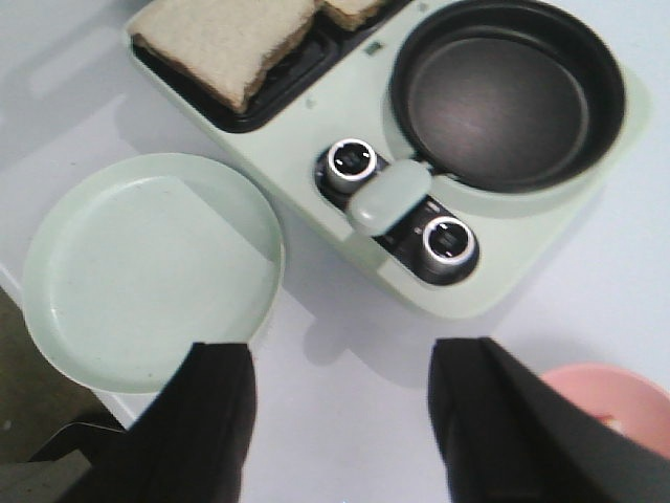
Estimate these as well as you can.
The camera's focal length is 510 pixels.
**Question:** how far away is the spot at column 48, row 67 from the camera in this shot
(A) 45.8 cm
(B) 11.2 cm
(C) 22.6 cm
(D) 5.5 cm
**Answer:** (A) 45.8 cm

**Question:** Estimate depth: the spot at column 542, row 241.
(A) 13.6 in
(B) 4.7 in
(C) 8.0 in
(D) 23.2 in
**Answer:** (A) 13.6 in

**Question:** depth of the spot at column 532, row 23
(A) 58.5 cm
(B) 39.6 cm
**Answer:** (B) 39.6 cm

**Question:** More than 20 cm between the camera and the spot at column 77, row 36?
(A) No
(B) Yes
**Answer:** (B) Yes

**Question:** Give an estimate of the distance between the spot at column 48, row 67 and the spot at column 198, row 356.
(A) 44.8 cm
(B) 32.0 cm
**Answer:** (A) 44.8 cm

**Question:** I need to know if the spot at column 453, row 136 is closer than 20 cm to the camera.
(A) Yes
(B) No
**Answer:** (B) No

